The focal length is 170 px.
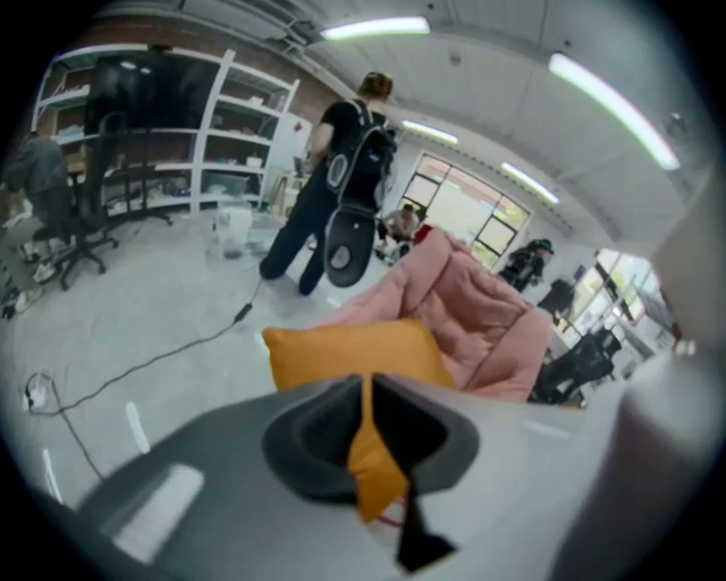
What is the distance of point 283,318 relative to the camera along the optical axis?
1.018 meters

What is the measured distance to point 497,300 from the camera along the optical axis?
55.3cm

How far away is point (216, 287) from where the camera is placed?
0.940 metres

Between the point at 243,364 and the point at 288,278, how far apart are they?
79.5 cm

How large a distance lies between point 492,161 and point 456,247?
4.382m

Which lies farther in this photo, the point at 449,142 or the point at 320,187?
the point at 449,142

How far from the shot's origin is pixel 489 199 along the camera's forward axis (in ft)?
11.716

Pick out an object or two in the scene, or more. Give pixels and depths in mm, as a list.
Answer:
- cushion (339, 352): 282 mm
- chair (472, 313): 585 mm

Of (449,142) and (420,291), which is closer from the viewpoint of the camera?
(420,291)

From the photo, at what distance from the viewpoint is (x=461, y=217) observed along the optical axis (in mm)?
4104

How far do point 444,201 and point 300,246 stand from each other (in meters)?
4.604

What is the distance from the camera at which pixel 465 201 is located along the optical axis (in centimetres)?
390.2

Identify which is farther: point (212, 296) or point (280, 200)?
point (280, 200)

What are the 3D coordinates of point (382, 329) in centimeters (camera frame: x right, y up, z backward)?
(4.2, -8.9, -38.1)

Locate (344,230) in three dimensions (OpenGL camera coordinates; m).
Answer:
(-0.112, 0.332, -0.915)

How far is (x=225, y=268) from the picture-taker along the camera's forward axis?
3.609 ft

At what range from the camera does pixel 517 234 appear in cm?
347.8

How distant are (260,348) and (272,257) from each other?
634mm
